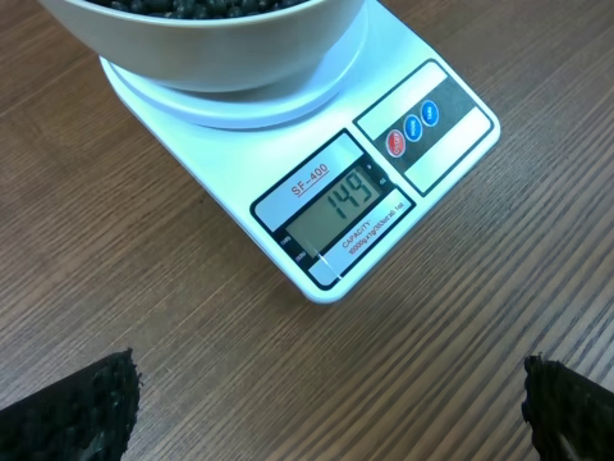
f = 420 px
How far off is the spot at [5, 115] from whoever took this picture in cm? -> ~23.6 centimeters
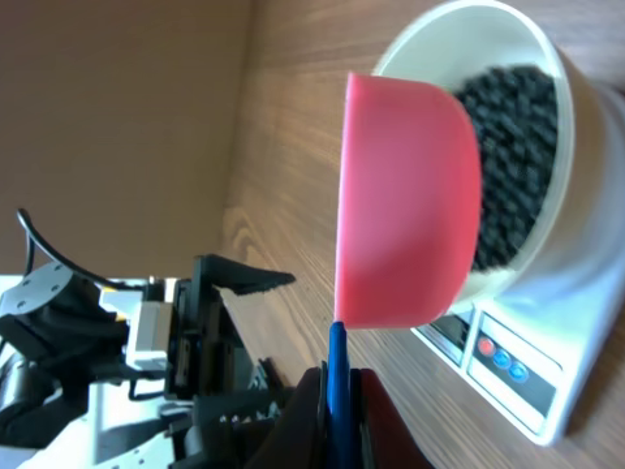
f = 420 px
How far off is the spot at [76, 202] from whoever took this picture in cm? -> ~89.5 centimeters
